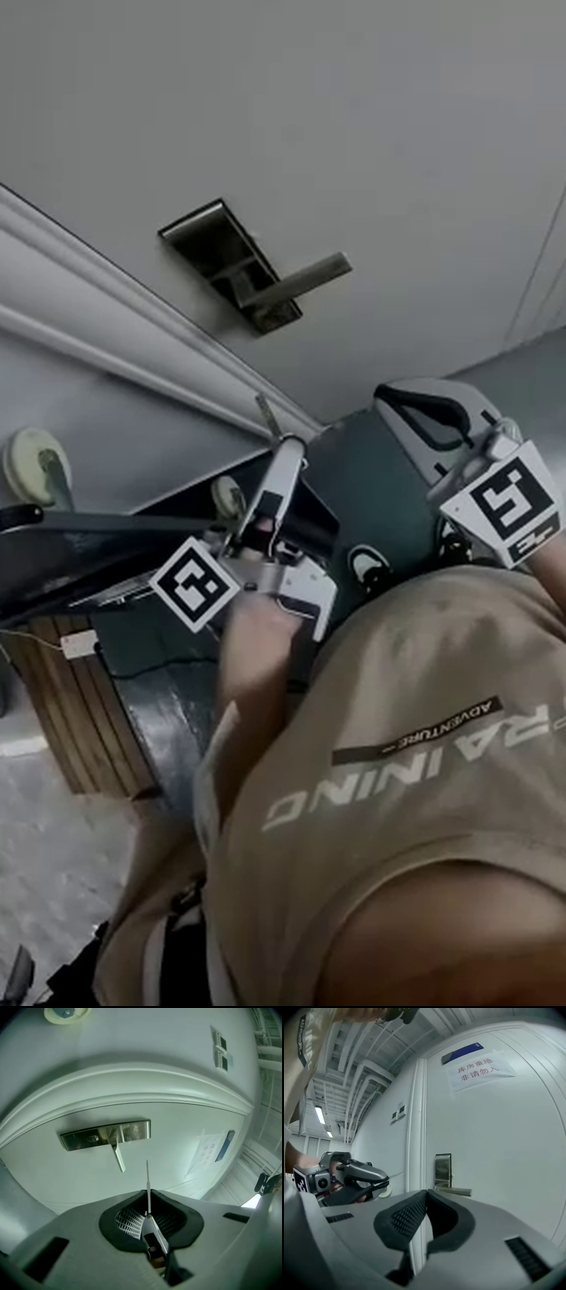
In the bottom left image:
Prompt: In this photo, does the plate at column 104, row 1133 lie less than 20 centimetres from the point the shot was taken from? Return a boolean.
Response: false

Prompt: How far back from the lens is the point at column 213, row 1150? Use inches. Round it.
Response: 19 inches

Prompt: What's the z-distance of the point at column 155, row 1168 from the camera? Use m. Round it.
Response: 0.42 metres

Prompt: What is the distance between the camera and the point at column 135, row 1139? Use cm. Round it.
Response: 30 centimetres

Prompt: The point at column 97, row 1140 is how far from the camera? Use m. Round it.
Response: 0.27 metres

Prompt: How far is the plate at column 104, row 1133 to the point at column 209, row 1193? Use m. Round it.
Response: 1.87 metres

